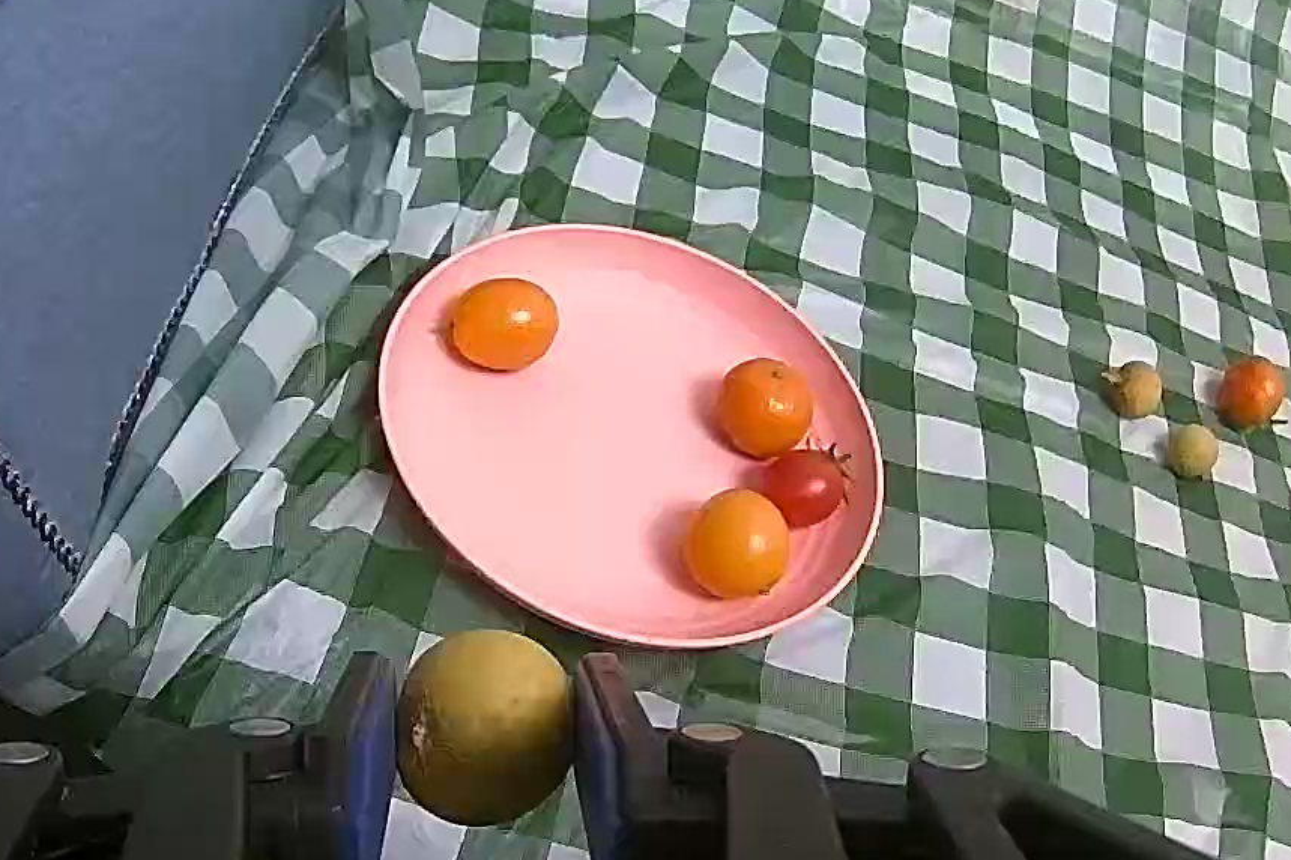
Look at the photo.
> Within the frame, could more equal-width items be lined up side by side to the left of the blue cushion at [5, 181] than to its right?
No
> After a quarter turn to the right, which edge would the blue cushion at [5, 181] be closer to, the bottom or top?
Top
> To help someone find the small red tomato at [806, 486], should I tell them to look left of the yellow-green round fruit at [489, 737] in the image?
No
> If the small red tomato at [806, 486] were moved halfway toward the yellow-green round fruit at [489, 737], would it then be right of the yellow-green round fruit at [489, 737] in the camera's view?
Yes
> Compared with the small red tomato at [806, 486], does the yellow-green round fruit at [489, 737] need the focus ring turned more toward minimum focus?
Yes
